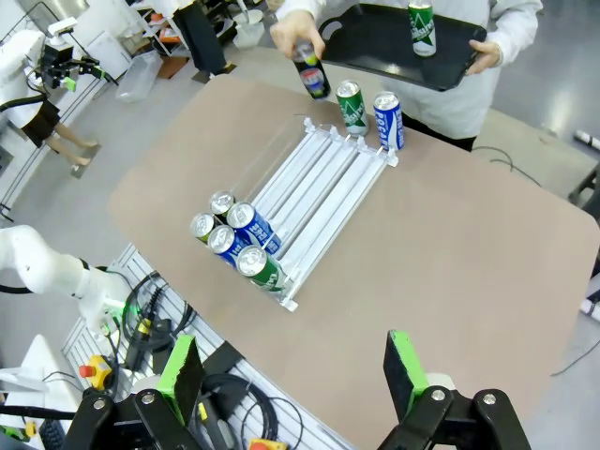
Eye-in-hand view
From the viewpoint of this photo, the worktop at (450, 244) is 0.586 m away.
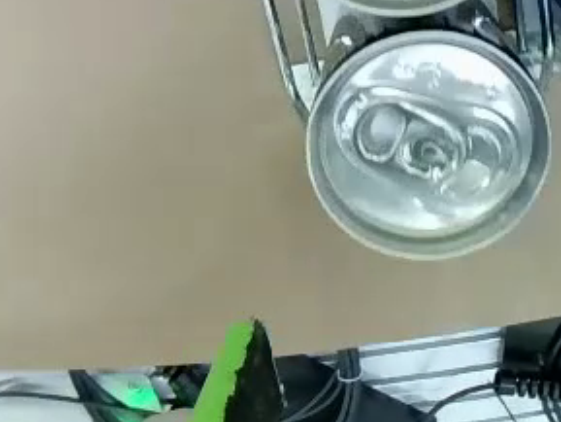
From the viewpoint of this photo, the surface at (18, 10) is 0.271 m away.
